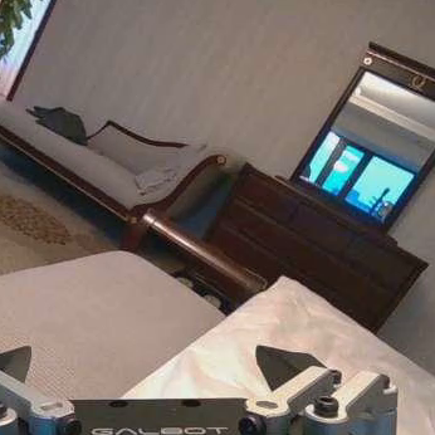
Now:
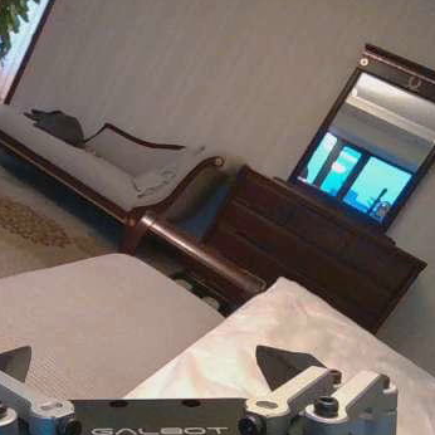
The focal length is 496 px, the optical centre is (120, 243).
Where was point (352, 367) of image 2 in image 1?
[352, 367]
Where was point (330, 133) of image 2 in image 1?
[332, 133]
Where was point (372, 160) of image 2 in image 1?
[375, 159]
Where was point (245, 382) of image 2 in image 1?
[245, 382]
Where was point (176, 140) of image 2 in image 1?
[178, 138]
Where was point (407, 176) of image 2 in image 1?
[410, 176]
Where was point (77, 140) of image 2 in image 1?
[79, 137]
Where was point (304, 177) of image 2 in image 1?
[306, 176]
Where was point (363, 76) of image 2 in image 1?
[367, 75]
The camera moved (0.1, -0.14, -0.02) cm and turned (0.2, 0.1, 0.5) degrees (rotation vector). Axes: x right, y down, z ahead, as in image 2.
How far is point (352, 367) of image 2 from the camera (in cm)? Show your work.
Match in image 1: (352, 367)
Lens distortion: small
With the camera's turn undone = (352, 367) rotated by (-0.2, -0.1, -0.5) degrees = (352, 367)
Shift in x = 352 − 352 = 0 px, too small to triangulate
Depth ≈ 107.6 cm
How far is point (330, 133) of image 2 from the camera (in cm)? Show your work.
Match in image 1: (332, 133)
Lens distortion: small
With the camera's turn undone = (332, 133) rotated by (-0.2, -0.1, -0.5) degrees = (330, 133)
Shift in x = 330 − 330 = 0 px, too small to triangulate
Depth ≈ 317.8 cm
